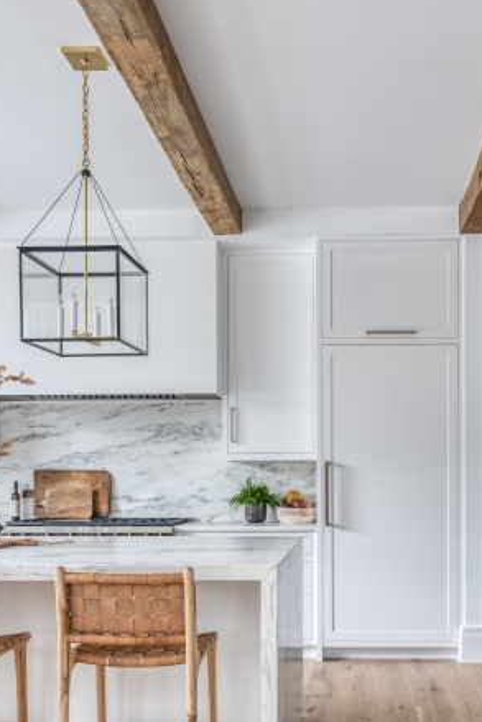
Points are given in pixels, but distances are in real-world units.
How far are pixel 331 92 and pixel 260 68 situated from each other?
0.34m

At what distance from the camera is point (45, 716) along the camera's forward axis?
9.44 feet

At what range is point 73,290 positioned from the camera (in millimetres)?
4493

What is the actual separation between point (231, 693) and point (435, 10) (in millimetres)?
2419

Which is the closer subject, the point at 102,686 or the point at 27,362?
the point at 102,686

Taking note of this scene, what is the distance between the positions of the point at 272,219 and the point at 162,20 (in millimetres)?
2188

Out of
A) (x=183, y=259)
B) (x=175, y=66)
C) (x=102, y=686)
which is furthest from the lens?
(x=183, y=259)

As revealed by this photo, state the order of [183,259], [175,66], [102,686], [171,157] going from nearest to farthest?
[102,686], [175,66], [171,157], [183,259]

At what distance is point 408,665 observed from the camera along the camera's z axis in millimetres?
4650

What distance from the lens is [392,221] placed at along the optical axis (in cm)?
518

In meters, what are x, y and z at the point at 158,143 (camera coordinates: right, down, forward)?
(-0.36, -0.99, 4.31)

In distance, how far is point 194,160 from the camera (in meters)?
4.16

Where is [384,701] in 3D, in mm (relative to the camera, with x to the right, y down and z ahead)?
(687, 1650, 3882)

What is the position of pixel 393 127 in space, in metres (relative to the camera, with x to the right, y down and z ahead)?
(0.71, -1.05, 4.06)

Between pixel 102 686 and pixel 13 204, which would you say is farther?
pixel 13 204

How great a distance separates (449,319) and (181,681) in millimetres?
2950

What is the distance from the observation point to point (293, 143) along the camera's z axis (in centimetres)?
433

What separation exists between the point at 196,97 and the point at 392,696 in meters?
2.89

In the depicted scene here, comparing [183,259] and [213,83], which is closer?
[213,83]

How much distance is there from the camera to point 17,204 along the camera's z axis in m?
5.44

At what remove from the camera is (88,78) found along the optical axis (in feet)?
12.0

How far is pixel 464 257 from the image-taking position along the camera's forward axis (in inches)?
198

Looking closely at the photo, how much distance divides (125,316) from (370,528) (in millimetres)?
1826
